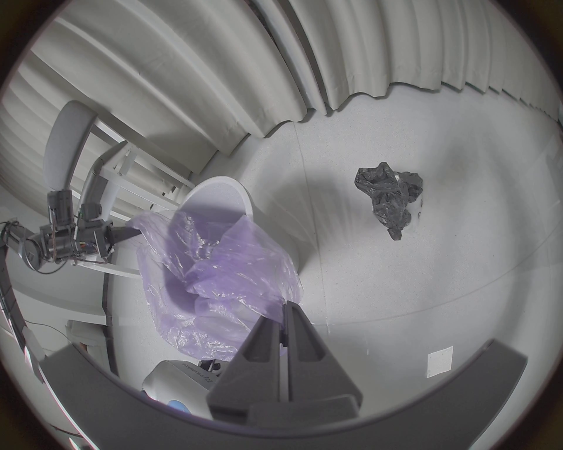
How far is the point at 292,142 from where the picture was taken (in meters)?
0.532

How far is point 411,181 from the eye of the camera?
0.176 metres

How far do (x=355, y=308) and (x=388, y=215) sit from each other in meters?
0.206

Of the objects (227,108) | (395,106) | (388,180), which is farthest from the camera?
(227,108)

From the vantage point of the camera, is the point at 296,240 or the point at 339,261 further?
the point at 296,240

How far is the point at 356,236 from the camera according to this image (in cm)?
33.4

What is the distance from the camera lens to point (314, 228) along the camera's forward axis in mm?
389

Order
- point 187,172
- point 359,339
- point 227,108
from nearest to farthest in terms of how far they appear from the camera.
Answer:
point 359,339 → point 227,108 → point 187,172

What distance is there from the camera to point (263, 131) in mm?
565

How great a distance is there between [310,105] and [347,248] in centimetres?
55.4

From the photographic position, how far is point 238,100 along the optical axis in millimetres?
434

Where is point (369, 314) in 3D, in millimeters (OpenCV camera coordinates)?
(187, 190, 266)

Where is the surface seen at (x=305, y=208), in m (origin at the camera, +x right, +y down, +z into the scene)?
(0.069, -0.048, 0.419)

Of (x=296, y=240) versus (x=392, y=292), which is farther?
(x=296, y=240)

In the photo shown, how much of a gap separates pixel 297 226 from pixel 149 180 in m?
0.998

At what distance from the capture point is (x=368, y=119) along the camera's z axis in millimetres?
415

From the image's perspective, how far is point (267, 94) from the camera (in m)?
0.456

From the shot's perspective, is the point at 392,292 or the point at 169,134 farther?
the point at 169,134

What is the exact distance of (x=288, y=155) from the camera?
519mm

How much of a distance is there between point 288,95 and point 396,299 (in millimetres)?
672

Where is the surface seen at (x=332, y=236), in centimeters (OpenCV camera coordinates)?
(12.5, 2.7, 36.2)

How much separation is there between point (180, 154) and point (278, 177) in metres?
0.547

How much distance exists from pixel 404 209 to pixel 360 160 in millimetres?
237
